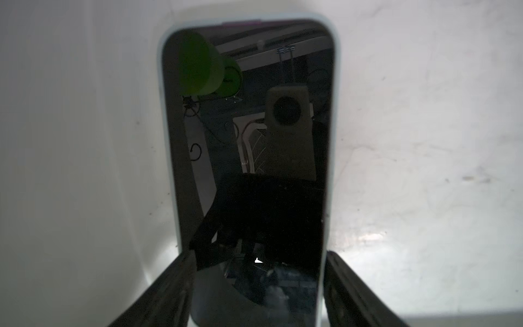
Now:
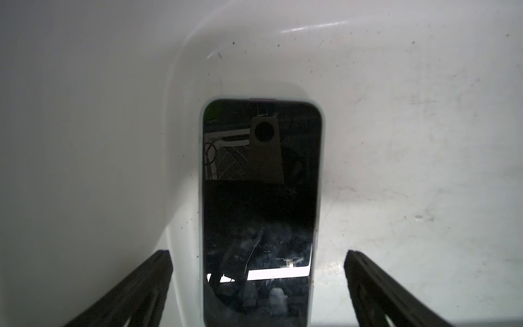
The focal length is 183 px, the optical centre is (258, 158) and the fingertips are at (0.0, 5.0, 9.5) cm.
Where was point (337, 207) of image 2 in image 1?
[348, 174]
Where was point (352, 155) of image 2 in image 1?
[369, 98]
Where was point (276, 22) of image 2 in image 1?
out of view
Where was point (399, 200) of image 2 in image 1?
[439, 158]
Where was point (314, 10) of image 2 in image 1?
out of view
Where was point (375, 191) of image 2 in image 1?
[403, 148]
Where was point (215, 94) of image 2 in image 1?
[169, 26]
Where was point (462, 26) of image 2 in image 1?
out of view
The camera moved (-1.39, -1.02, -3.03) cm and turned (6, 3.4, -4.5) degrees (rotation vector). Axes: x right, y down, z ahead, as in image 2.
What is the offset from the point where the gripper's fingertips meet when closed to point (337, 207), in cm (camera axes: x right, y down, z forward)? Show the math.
Match in image 1: (348, 174)
Lens distortion: small
With the camera's turn undone = (348, 174) rotated by (-6, -3.4, 4.5) degrees = (334, 199)
Disparity in y = 199 - 207 = -8 px, too small to triangulate
Estimated depth: about 11.7 cm
Right of the camera: about 5.0 cm
Down from the camera: about 2.9 cm
From the fingertips = (right, down, depth) - fingertips = (5.0, 2.9, 11.7) - (0.0, 5.0, 9.5) = (5.0, -2.1, 2.2) cm
Between the fingers? no
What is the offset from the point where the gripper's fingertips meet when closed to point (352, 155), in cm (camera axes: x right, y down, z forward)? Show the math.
Match in image 1: (369, 98)
Lens distortion: small, but non-square pixels can throw off triangulation
Estimated depth: about 11.3 cm
Right of the camera = (x - centre x) * depth / focal length = (352 - 258) * 11.3 / 183 = 5.8 cm
Down from the camera = (y - centre y) * depth / focal length = (155 - 158) * 11.3 / 183 = -0.2 cm
From the fingertips = (right, down, depth) - fingertips = (5.8, -0.2, 11.3) - (0.0, 5.0, 9.5) = (5.8, -5.2, 1.8) cm
Between the fingers? no
